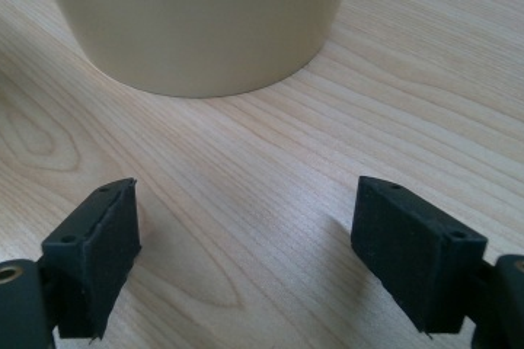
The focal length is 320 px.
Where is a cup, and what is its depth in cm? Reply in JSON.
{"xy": [179, 47], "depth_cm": 11.1}
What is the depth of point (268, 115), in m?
0.129
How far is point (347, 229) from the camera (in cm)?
10.5
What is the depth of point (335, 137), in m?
0.124
